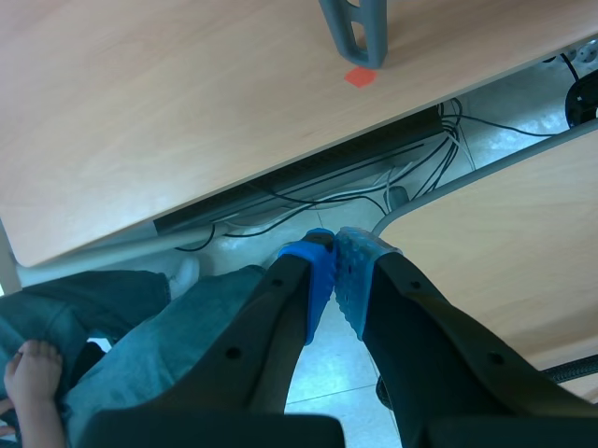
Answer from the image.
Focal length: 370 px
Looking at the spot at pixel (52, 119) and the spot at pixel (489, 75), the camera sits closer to the spot at pixel (489, 75).
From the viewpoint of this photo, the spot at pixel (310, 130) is 36.1 centimeters away.
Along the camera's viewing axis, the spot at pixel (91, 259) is 60.1 centimeters out.
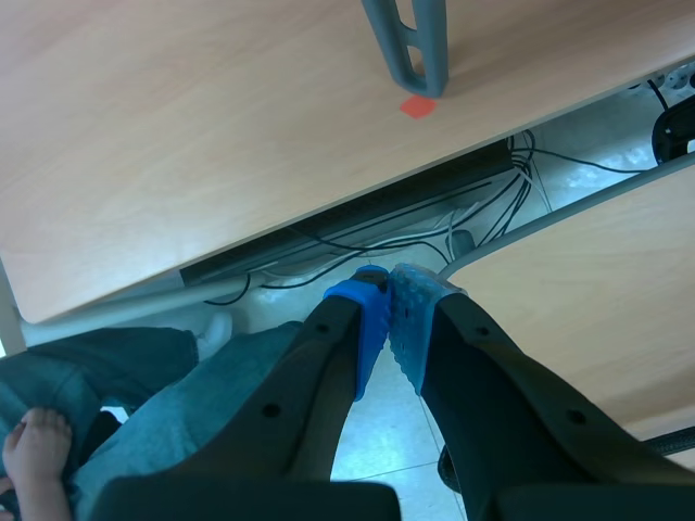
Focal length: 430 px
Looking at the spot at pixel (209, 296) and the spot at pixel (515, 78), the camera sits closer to the spot at pixel (515, 78).
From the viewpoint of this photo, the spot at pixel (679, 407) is 32.1 centimeters away.
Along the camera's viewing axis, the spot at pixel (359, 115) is 36.3 centimeters out.
